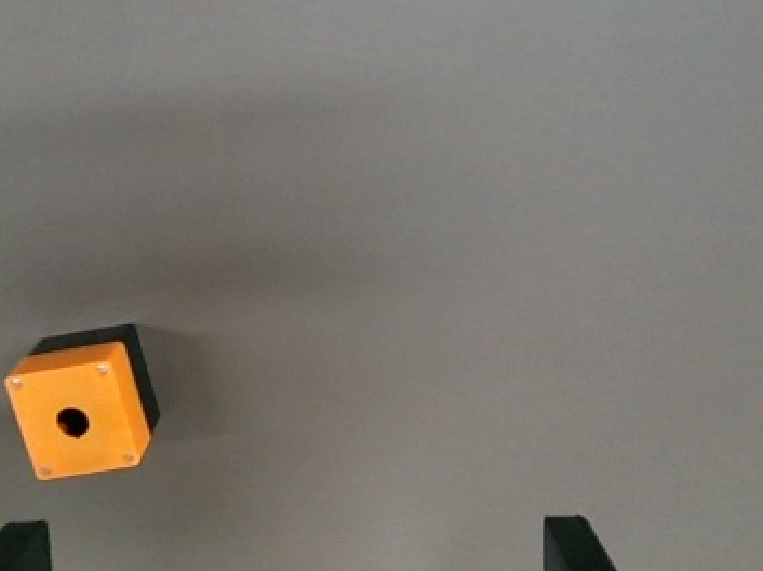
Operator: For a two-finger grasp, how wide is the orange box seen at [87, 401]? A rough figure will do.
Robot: Approx. 9cm.
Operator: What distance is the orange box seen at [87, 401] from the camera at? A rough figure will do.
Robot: Approx. 54cm.
